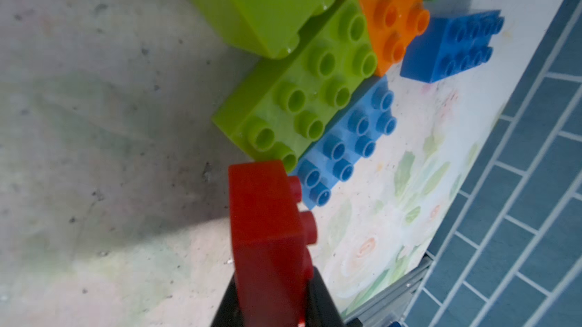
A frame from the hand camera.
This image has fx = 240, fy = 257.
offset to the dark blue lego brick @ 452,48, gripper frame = Right 4 in, up 3 in and forward 3 in.
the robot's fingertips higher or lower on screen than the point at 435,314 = Higher.
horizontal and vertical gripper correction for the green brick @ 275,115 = Right 0 in and up 2 in.
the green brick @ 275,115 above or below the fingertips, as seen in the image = Above.
